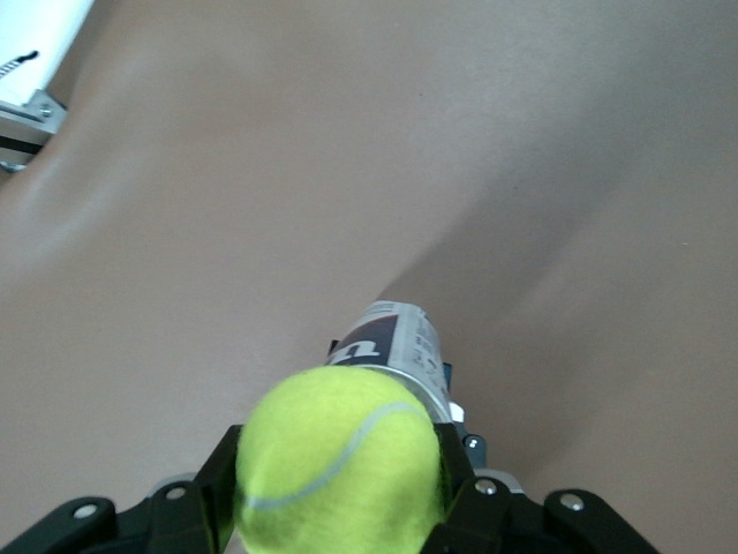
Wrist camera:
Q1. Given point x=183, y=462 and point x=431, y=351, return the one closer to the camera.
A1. Point x=431, y=351 is in front.

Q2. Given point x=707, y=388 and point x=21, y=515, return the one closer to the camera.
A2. Point x=707, y=388 is in front.

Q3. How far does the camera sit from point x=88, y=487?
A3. It's roughly 431 millimetres from the lens.

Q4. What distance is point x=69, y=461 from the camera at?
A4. I'd estimate 430 millimetres.

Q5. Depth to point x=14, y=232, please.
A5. I'd estimate 412 millimetres.

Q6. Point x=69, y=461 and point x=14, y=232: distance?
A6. Straight line: 224 millimetres.

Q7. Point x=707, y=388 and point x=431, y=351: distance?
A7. 276 millimetres

